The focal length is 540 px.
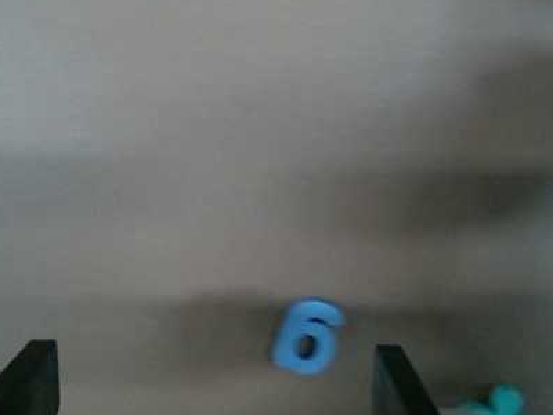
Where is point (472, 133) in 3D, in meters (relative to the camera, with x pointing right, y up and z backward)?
(0.086, 0.033, -0.237)

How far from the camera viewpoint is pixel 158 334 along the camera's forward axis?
0.237 metres

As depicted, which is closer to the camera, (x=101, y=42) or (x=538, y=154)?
(x=101, y=42)

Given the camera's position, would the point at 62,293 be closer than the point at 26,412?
No

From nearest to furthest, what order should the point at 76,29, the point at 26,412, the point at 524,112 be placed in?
the point at 26,412
the point at 76,29
the point at 524,112

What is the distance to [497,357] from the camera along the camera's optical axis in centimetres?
25.1

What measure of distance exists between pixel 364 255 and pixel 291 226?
0.035 metres

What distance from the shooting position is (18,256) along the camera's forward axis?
228mm

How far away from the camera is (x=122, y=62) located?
8.67 inches

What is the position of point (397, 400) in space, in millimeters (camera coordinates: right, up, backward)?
(28, -45, -129)

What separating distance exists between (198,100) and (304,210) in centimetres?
6.6

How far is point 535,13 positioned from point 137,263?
0.672 ft

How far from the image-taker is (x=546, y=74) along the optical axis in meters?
0.236

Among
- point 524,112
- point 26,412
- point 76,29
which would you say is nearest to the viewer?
point 26,412

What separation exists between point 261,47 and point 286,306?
113 mm

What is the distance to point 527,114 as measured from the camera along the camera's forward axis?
23.8 cm

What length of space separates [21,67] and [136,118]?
0.173ft

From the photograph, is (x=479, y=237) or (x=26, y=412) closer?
(x=26, y=412)

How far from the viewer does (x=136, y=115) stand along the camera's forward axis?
22.4cm

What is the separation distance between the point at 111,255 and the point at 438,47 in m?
0.168

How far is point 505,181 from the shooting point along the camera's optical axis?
9.49 inches

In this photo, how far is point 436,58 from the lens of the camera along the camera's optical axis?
231mm

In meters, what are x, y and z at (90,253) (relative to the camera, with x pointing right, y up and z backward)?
(-0.081, -0.020, -0.230)
